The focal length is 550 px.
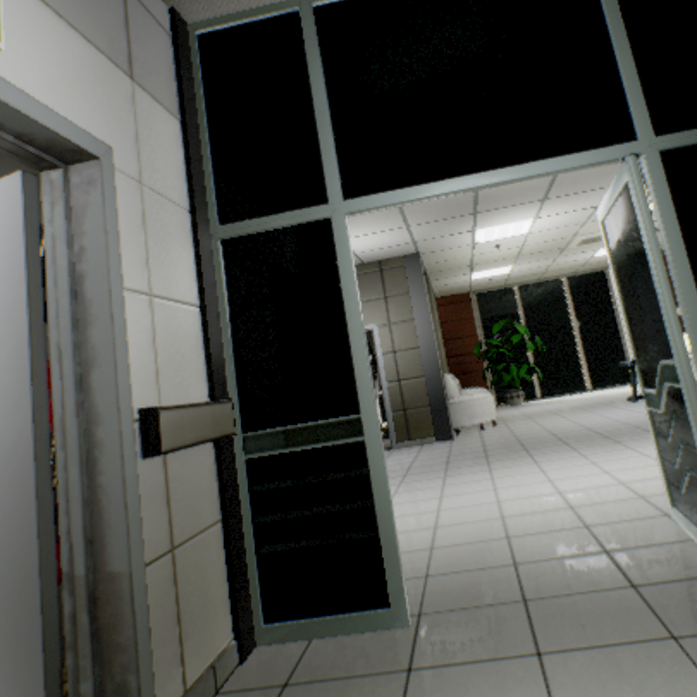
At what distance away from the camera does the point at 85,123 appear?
81.7 inches

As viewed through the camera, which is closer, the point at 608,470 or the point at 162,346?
the point at 162,346

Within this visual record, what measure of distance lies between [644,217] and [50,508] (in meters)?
2.72

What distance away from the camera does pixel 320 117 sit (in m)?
2.86

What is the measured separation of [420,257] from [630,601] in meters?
7.85

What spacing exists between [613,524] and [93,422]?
3052 mm

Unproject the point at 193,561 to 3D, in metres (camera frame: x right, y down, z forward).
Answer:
(-0.61, 0.84, 2.44)

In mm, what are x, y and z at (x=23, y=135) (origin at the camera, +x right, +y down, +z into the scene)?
(-1079, -727, 1865)

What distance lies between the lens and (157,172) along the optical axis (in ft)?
8.39

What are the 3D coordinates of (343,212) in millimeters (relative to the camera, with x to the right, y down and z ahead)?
(-18, -725, 2817)

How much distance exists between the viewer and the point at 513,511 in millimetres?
4236

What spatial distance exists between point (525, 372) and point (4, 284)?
14618 millimetres

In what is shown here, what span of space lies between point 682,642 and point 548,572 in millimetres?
926

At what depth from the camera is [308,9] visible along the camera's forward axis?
114 inches

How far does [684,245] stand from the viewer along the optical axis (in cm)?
246

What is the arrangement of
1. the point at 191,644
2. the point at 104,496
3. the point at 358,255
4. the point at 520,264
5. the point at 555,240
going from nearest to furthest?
the point at 104,496 → the point at 191,644 → the point at 358,255 → the point at 555,240 → the point at 520,264

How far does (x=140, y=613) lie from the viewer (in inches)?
79.6

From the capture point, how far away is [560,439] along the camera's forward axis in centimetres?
727

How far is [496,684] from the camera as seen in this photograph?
2070 mm

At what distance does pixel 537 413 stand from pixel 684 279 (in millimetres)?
9155

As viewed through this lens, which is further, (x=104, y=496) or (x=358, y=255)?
(x=358, y=255)

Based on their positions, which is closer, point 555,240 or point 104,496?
point 104,496

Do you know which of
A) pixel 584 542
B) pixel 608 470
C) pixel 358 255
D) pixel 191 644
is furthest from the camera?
pixel 358 255
